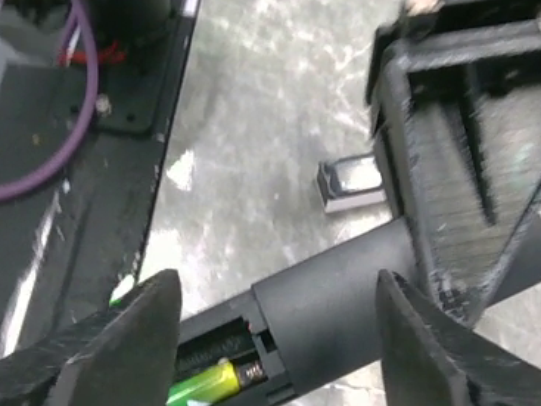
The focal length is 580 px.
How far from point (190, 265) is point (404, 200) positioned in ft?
0.742

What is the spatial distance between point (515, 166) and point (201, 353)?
11.6 cm

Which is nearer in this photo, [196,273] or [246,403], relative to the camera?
[246,403]

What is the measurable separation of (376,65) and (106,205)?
251mm

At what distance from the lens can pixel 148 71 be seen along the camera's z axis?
17.10 inches

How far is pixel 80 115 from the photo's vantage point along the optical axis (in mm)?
416

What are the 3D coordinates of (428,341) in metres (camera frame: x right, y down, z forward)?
(0.026, 0.023, 0.094)

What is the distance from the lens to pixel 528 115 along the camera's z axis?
0.181 m

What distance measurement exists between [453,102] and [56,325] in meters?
0.281

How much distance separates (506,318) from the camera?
1.237 ft

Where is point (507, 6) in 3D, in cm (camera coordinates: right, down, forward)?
(7.3, -6.0, 17.6)

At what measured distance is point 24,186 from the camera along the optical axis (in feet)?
1.277

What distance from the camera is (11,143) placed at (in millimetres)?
409

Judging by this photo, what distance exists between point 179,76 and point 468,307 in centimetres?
33.0

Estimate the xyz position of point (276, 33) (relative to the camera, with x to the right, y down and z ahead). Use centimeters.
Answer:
(0.5, -13.6, 46.8)

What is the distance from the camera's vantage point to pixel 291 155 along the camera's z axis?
1.382ft

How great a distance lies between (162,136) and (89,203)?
0.230ft

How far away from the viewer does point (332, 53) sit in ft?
1.515

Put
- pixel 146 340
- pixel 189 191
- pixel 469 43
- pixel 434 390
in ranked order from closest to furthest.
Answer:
pixel 434 390
pixel 146 340
pixel 469 43
pixel 189 191

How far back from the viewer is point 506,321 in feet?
1.234

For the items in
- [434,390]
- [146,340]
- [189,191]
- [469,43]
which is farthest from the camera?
[189,191]

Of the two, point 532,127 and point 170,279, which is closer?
point 170,279

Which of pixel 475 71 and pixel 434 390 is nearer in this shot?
pixel 434 390
